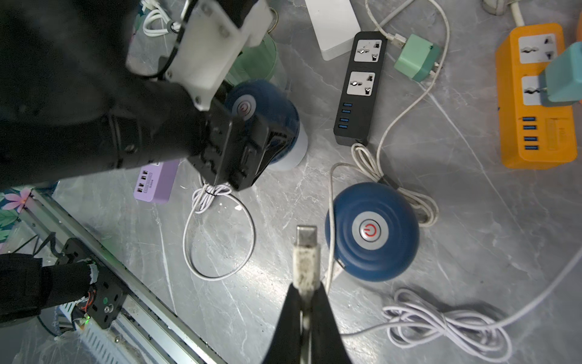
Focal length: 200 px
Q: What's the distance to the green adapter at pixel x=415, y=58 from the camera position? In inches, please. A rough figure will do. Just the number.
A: 11
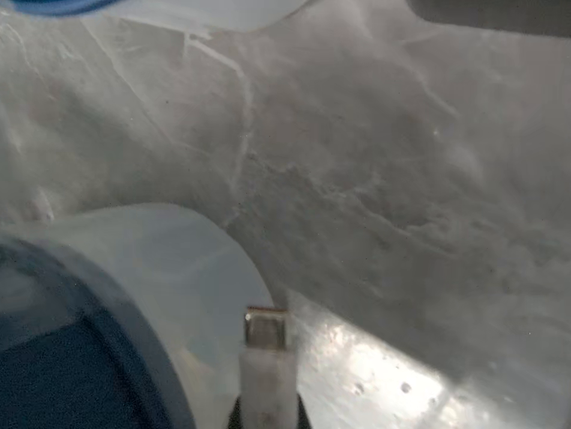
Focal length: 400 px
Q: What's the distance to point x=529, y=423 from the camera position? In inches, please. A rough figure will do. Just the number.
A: 4
